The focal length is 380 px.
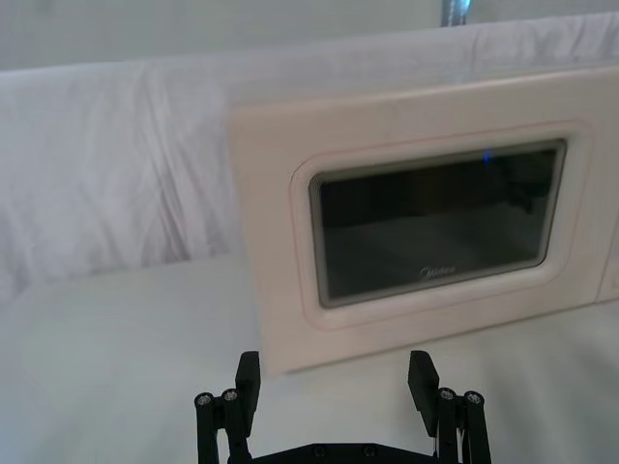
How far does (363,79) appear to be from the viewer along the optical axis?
61.9cm

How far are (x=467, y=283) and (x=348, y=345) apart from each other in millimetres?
129

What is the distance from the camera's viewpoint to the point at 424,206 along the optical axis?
322mm

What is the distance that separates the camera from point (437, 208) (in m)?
0.326

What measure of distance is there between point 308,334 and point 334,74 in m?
0.437

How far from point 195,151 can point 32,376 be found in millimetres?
372

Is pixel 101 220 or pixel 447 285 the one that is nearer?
pixel 447 285

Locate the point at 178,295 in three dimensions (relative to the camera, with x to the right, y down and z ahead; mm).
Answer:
(-186, 87, 533)

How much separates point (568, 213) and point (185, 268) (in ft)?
1.669

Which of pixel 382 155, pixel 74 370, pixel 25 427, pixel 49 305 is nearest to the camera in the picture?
pixel 382 155

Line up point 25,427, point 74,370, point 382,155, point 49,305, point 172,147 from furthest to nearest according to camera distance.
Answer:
point 172,147 → point 49,305 → point 74,370 → point 25,427 → point 382,155

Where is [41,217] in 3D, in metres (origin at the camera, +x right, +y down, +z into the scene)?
(-0.436, -0.024, 0.611)

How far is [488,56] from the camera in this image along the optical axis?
0.642 metres

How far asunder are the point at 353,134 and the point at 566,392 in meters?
0.285

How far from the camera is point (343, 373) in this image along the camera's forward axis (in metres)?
0.372

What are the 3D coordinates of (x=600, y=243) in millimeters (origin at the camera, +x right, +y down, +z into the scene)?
(285, 10, 376)

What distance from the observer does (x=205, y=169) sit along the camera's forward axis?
0.632 metres

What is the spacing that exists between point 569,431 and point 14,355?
1.872ft

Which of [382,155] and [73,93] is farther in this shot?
[73,93]

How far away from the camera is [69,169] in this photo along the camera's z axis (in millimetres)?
593

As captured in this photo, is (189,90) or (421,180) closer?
(421,180)

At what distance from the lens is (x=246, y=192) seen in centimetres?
27.6

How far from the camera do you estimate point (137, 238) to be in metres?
0.656
